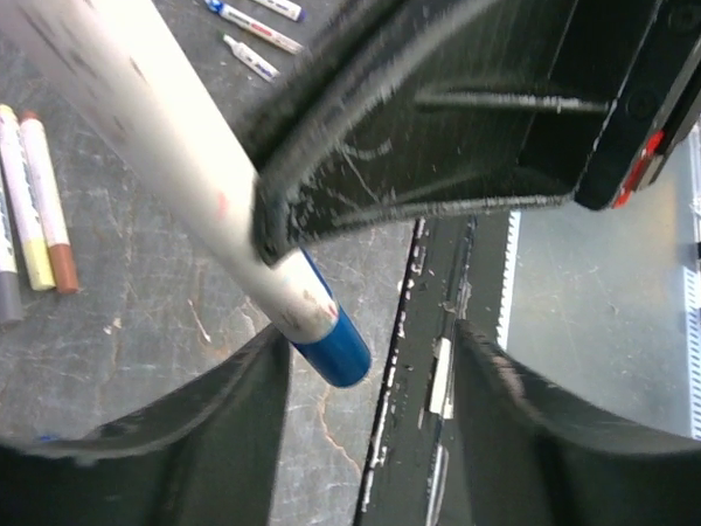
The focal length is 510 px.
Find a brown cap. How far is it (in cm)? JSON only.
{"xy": [60, 253], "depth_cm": 31.8}
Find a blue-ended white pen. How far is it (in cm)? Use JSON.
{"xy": [249, 57], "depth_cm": 43.8}
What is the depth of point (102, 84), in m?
0.061
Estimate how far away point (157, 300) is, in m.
0.351
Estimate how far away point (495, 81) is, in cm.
10.5
